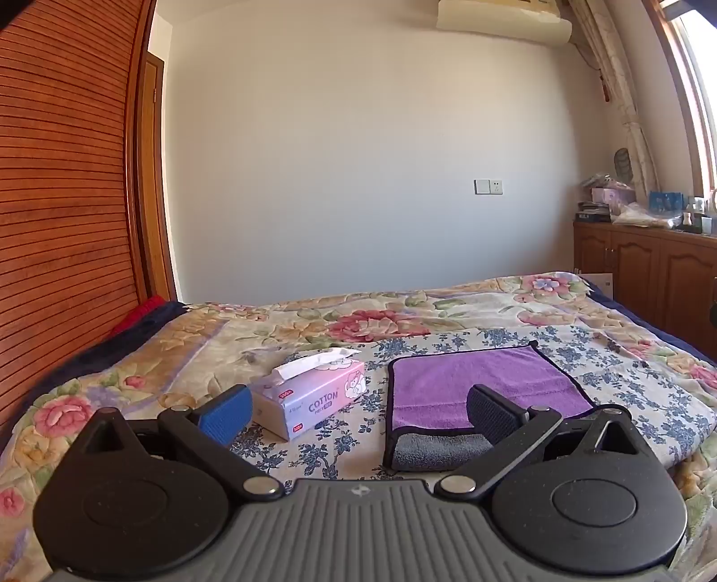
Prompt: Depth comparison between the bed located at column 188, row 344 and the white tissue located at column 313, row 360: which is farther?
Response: the bed

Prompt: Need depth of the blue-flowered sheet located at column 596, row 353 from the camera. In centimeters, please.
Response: 51.6 centimeters

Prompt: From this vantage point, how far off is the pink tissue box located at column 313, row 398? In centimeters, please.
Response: 40.4 centimeters

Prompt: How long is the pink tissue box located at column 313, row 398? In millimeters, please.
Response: 169 millimeters

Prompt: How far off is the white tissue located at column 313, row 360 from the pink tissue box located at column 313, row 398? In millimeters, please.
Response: 47 millimeters

